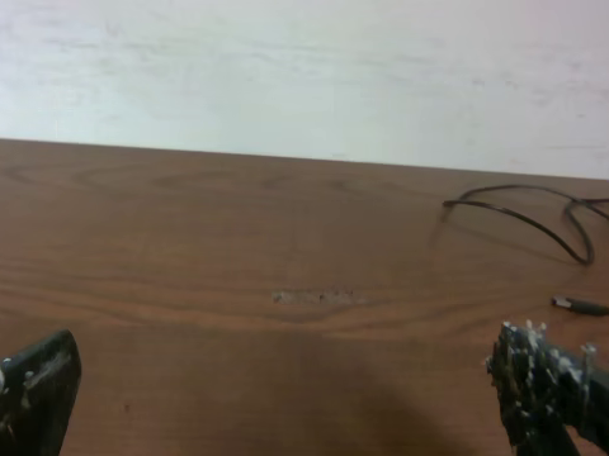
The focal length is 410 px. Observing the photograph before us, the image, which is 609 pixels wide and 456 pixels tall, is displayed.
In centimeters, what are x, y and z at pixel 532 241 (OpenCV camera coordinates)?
(25.8, 1.5, 48.3)

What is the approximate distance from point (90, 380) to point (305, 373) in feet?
0.482

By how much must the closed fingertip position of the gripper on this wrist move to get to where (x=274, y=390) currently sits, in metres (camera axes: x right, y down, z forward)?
(-0.014, 0.076, 0.184)

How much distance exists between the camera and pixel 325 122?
0.593 meters

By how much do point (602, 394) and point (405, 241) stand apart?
1.284 feet

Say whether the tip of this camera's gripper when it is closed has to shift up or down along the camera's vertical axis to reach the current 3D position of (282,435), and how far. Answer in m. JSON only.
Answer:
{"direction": "down", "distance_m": 0.094}

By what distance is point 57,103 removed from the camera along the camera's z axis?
21.88 inches

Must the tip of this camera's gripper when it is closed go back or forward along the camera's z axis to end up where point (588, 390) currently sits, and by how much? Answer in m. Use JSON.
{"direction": "back", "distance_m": 0.024}

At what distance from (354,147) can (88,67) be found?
0.387 metres

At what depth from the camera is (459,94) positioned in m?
0.583

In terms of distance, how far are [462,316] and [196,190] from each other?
329mm

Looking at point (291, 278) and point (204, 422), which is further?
point (291, 278)

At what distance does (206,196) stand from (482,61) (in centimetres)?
40.8

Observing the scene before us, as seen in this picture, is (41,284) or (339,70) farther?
(339,70)

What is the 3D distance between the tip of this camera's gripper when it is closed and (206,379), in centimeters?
20.7

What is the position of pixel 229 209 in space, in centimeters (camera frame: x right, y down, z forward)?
(-8.8, -2.1, 47.4)

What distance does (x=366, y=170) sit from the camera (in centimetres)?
60.3

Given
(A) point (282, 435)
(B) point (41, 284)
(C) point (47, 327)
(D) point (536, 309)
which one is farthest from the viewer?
(D) point (536, 309)

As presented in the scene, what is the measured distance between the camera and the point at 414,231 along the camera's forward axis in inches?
18.71

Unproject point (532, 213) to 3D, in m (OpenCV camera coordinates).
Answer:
(0.289, -0.019, 0.542)

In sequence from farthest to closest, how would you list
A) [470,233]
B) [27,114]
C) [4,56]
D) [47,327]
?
[27,114], [4,56], [470,233], [47,327]

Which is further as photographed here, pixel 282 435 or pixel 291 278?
pixel 291 278

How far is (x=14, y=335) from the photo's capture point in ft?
0.952

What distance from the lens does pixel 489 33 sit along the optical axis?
544 mm

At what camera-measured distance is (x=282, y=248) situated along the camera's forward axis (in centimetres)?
41.9

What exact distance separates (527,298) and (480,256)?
6.6 centimetres

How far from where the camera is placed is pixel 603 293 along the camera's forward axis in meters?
0.414
